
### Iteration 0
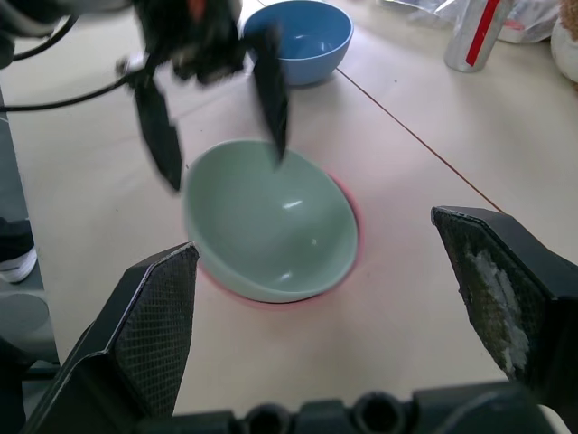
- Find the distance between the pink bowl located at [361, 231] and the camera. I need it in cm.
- Roughly 31.0 cm from the viewpoint.

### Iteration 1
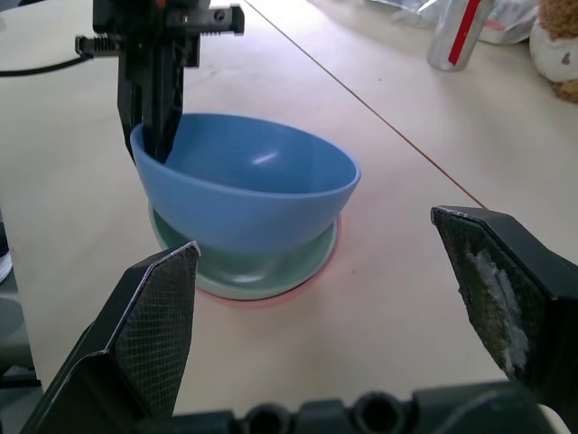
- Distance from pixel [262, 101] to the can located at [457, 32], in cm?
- Looks like 24.9 cm.
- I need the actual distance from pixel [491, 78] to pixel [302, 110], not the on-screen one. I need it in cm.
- Best guess: 26.2 cm.
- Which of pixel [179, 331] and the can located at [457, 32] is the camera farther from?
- The more distant is the can located at [457, 32].
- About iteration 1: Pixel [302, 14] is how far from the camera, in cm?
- Around 53.8 cm.
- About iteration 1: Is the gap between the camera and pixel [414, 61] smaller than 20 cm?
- No.
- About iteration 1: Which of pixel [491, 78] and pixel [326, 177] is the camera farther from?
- Pixel [491, 78], by depth.
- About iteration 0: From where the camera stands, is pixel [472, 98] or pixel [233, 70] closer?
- That would be pixel [233, 70].
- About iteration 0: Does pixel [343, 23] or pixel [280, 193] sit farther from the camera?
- Pixel [343, 23] is further.
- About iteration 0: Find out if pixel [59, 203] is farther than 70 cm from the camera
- No.
